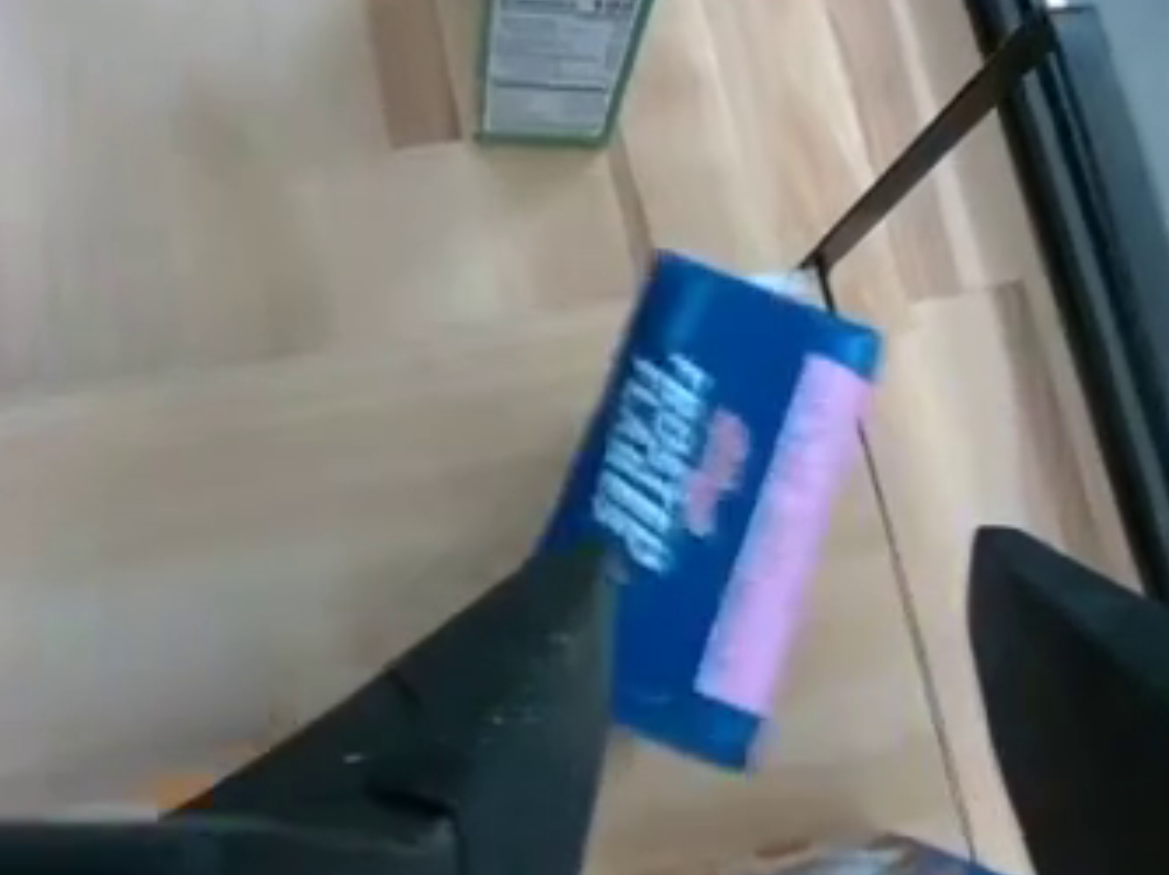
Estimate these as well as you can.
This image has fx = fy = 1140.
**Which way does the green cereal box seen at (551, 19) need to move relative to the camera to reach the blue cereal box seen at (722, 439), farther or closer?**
Closer.

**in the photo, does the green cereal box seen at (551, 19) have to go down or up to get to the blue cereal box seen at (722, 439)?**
Down.

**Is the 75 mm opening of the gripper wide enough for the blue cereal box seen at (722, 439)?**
Yes.

